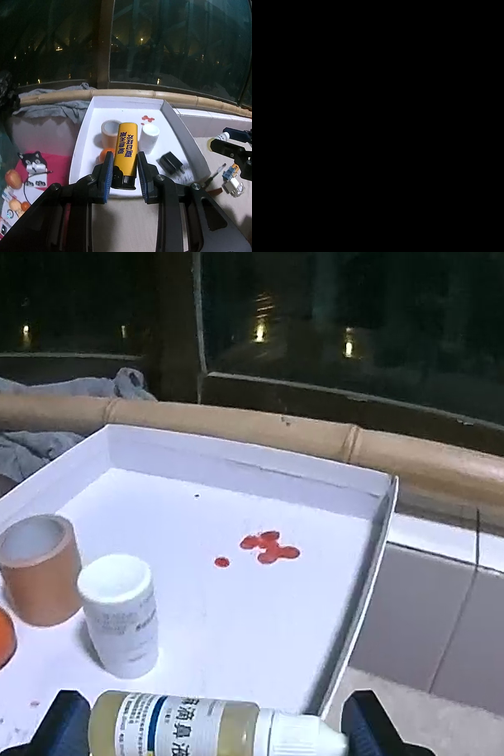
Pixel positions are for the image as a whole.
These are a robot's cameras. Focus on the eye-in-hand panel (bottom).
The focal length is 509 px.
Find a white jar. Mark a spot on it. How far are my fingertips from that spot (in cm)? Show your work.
Where the fingertips would meet: pixel (217, 706), depth ≈ 12.9 cm
White jar: pixel (120, 616), depth ≈ 23.1 cm
Forward = object depth - fingertip depth = 23.1 - 12.9 = 10.2 cm
Right of the fingertips ≈ -4.4 cm
Down from the fingertips ≈ -1.4 cm
Straight-line distance = √(forward² + right² + down²) = √(10.2² + (-4.4)² + (-1.4)²) = 11.2 cm
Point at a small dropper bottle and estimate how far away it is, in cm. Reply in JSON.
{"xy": [196, 737], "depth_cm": 11.1}
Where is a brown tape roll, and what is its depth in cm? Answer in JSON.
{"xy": [40, 570], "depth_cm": 27.0}
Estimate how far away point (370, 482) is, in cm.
35.6
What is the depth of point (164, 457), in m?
0.424
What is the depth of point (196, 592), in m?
0.315
